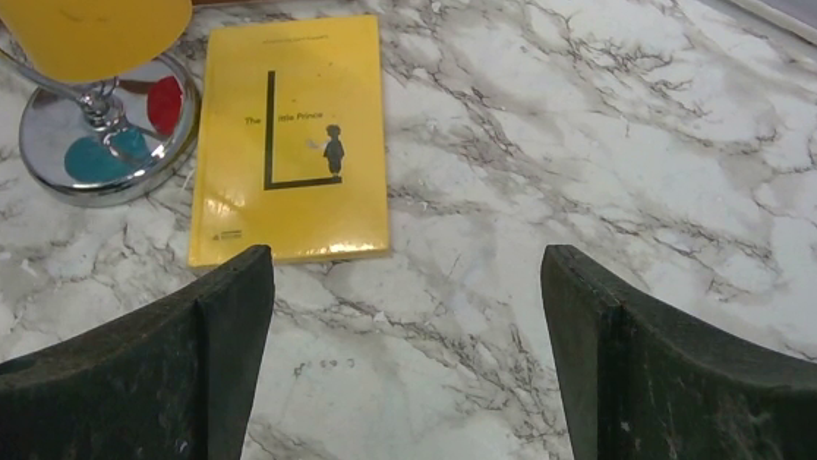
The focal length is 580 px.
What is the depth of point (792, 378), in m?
0.062
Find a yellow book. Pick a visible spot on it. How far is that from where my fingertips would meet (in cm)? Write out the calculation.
Where the fingertips would meet: pixel (408, 255), depth: about 14.9 cm
Yellow book: pixel (290, 177), depth: about 44.3 cm
Forward = object depth - fingertip depth = 44.3 - 14.9 = 29.4 cm
Right of the fingertips: about -10.4 cm
Down from the fingertips: about -2.3 cm
Total distance = sqrt(forward^2 + right^2 + down^2) = sqrt(29.4^2 + (-10.4)^2 + (-2.3)^2) = 31.3 cm
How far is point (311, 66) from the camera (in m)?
0.485
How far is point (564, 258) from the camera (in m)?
0.131
